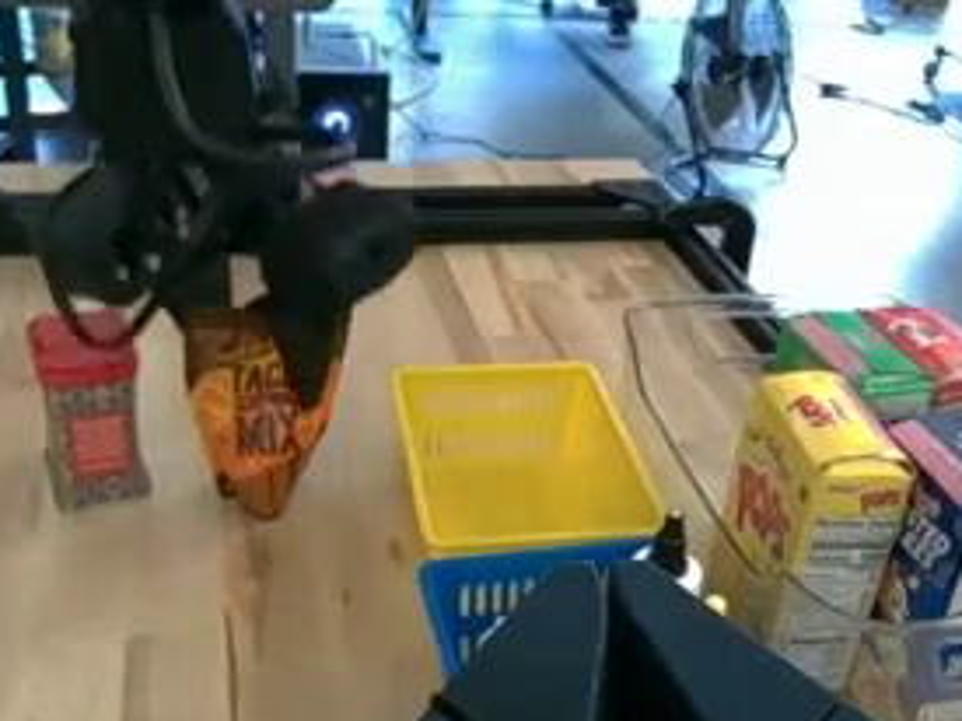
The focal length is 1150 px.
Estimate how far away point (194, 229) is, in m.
0.456
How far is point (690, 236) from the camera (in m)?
0.898
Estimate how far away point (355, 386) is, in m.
0.697
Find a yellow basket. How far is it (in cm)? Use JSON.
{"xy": [529, 481], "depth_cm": 62.7}
